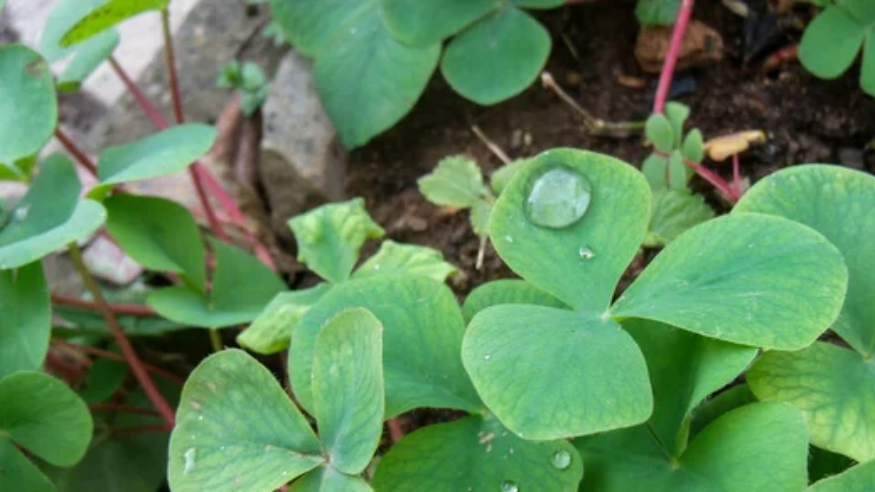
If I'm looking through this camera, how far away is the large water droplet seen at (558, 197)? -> 151 millimetres.
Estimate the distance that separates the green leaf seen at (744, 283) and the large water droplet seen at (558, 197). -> 24 millimetres.
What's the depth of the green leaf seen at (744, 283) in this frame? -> 140 millimetres.
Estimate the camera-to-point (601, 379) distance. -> 136 millimetres.
